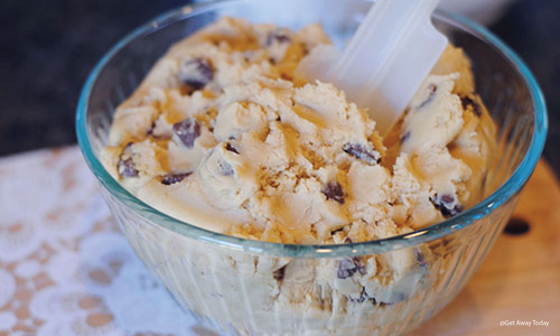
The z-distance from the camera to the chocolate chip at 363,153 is 33.3 cm.
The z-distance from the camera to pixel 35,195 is 43.7 cm.
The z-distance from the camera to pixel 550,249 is 40.3 cm.
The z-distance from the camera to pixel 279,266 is 30.3 cm.
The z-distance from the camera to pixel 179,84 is 39.5 cm.
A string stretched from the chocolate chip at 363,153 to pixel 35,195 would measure 19.2 cm.
